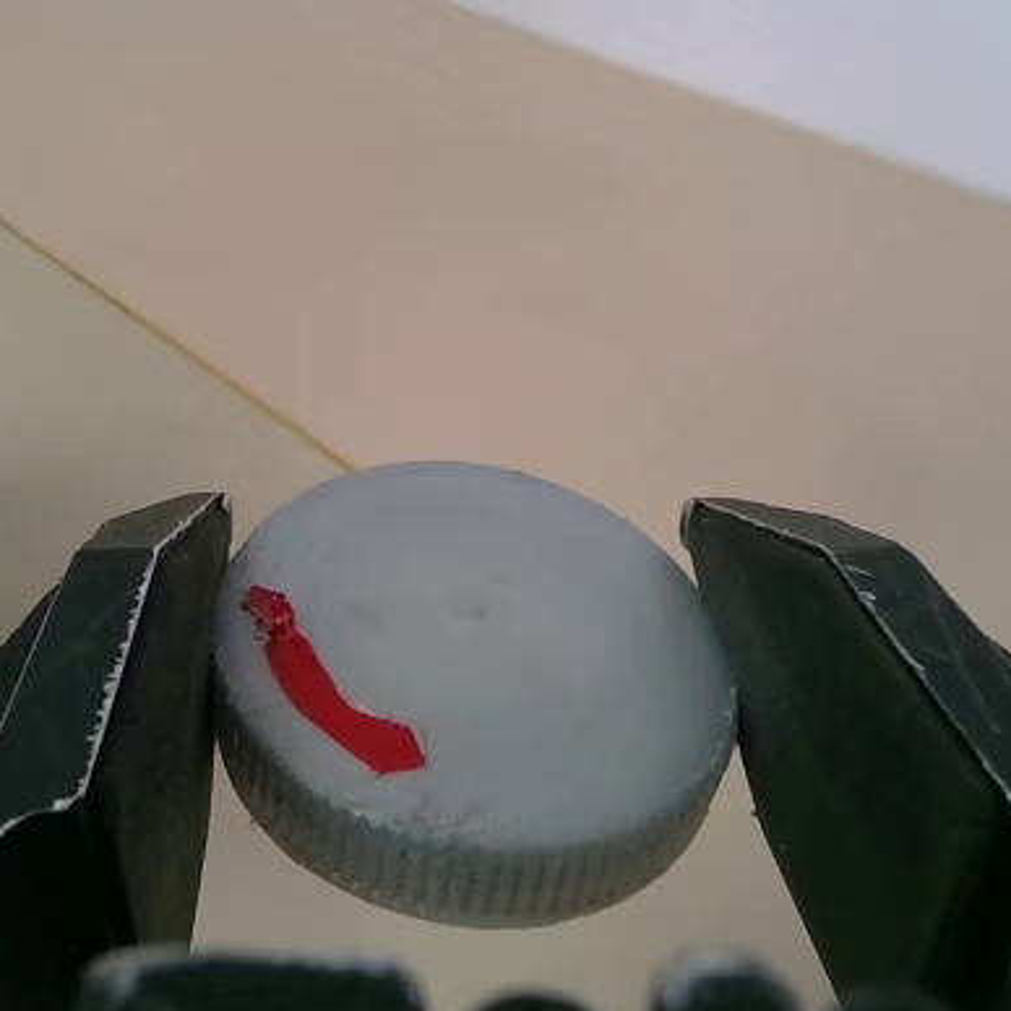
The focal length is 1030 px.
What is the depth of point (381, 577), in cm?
9.3
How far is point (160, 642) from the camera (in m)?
0.072
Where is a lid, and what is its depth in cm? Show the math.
Pixel: (472, 686)
Endpoints: (217, 694), (736, 694)
Apparent size = 736 - 217 = 519 px
Real size ≈ 4.4 cm
Depth = focal length · real size / apparent size = 1030 · 4.4 / 519 = 8.7 cm
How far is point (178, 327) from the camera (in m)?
0.381
